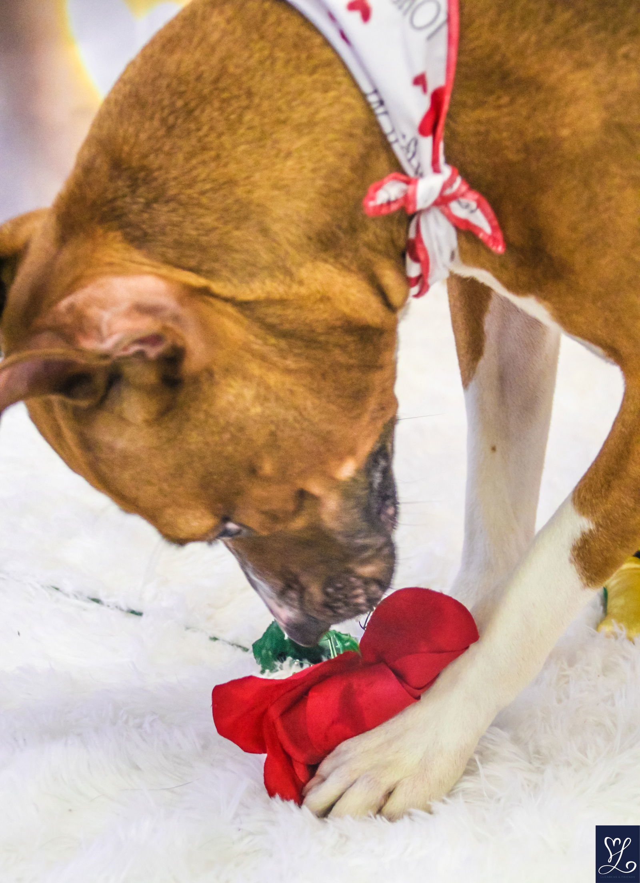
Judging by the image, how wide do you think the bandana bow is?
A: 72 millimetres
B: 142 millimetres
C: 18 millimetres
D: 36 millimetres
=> A
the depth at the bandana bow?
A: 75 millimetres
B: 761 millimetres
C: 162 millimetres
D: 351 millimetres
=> B
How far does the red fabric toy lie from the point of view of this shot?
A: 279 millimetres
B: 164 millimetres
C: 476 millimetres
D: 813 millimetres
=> D
